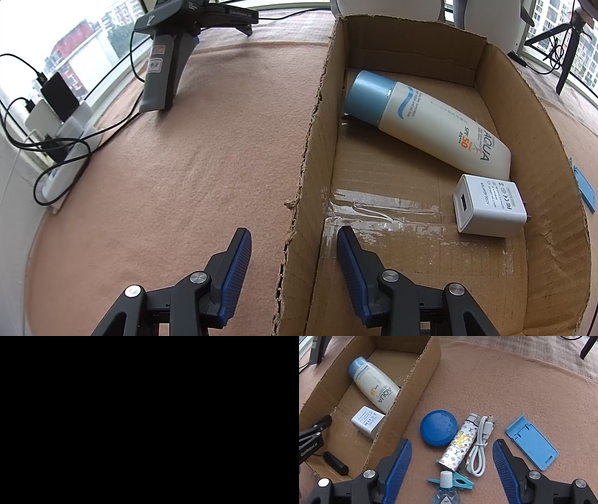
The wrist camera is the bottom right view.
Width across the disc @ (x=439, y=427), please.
5 cm
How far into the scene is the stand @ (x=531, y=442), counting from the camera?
19 cm
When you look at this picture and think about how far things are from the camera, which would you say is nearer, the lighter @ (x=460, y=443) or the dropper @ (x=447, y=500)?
the dropper
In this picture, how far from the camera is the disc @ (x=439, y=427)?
21 cm
